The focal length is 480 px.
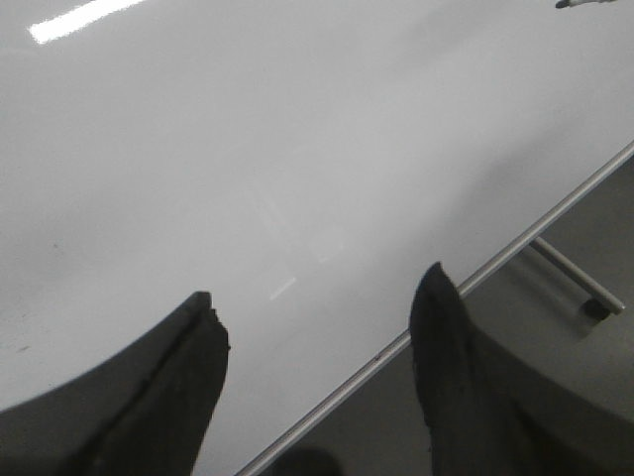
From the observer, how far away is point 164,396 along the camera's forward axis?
0.08 meters

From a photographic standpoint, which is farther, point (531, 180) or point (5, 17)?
point (531, 180)

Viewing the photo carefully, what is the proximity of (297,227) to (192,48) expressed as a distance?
159mm

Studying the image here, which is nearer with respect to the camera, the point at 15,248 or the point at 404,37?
the point at 15,248

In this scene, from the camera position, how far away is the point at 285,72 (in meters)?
0.36

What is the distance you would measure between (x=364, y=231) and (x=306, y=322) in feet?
0.32

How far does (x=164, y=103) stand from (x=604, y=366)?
1.22m

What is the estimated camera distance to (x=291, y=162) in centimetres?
38.5

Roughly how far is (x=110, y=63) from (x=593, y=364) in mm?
1246

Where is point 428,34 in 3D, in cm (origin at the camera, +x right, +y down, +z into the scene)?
(9.4, -15.4, 41.5)

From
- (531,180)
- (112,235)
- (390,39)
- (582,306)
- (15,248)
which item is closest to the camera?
(15,248)

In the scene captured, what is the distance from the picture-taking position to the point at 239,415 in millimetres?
419

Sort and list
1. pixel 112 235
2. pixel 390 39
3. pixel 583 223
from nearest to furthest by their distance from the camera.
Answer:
pixel 112 235
pixel 390 39
pixel 583 223

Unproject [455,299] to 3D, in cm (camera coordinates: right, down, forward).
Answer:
(3.0, 1.8, 10.7)

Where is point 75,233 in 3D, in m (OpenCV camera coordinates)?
(-0.158, 0.011, 0.320)

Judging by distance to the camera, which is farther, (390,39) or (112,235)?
(390,39)

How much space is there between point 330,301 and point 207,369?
0.33m

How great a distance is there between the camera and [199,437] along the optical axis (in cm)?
10.9

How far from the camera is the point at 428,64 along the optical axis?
16.68 inches

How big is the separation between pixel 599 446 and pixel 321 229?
355 millimetres

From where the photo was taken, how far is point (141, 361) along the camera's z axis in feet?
0.28

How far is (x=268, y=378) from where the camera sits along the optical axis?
0.42m

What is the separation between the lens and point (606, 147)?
0.58 m
